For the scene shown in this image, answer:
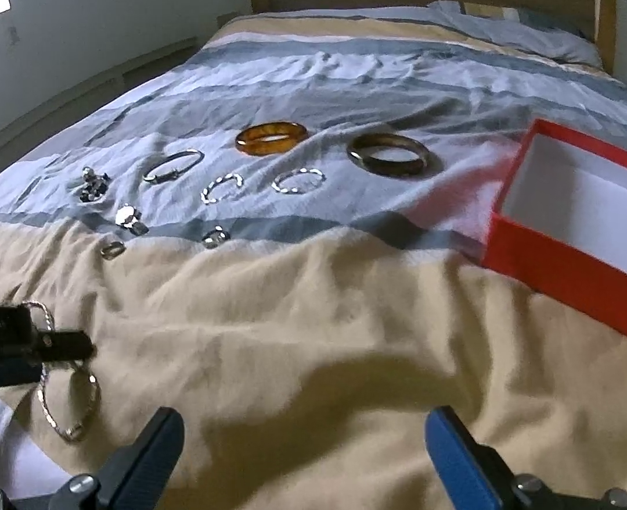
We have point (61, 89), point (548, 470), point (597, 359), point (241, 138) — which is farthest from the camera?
point (61, 89)

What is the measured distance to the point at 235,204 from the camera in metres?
0.271

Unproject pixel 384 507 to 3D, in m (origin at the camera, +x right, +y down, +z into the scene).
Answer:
(0.025, 0.083, 0.095)

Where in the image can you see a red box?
(619, 264)

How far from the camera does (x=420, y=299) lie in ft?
0.573

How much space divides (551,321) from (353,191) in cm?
16.2

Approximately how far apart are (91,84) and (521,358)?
5.969ft

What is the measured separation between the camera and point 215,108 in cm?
51.7

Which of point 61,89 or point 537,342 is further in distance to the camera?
point 61,89

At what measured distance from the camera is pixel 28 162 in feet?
1.884

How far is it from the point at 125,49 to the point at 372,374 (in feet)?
6.363

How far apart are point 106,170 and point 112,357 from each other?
0.333 metres

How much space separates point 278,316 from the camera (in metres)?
0.173

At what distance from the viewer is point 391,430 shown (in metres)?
0.126

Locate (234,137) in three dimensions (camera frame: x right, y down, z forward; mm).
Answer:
(-89, -138, 393)

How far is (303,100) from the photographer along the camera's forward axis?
1.540ft

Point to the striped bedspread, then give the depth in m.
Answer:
(311, 293), 0.177 m

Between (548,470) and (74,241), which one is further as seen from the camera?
(74,241)

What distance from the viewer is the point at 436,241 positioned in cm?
20.9
